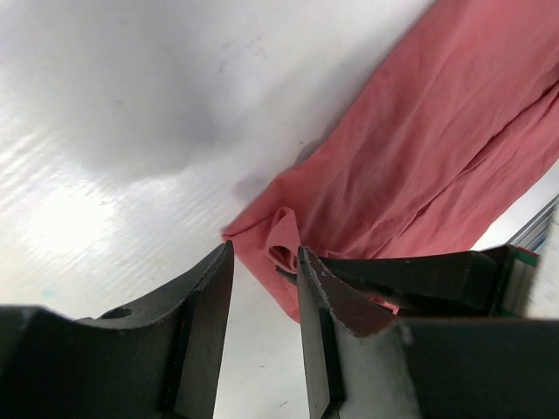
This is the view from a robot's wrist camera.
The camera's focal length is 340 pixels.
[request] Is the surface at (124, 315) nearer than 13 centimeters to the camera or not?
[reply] Yep
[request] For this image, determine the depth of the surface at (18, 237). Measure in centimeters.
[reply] 15.8
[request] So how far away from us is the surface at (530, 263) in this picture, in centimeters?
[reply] 12.3
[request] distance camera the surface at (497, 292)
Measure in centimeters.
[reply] 12.0
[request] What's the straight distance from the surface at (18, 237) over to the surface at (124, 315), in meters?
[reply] 0.125
